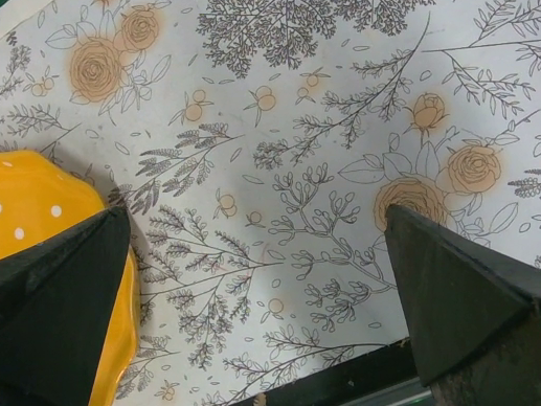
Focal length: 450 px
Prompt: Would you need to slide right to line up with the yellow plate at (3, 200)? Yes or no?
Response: No

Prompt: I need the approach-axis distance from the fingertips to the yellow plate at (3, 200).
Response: It's 96 mm.

